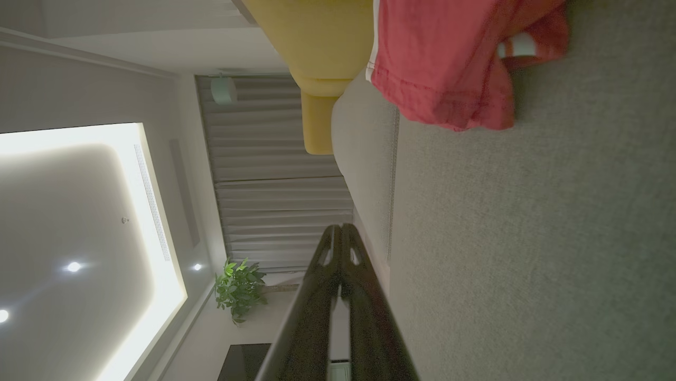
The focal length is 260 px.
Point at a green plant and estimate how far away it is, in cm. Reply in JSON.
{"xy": [240, 282], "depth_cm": 355.8}
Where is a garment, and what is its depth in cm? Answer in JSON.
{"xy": [451, 43], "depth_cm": 13.2}
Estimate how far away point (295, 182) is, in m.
3.880
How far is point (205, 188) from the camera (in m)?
3.724
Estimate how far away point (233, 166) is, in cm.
372.9
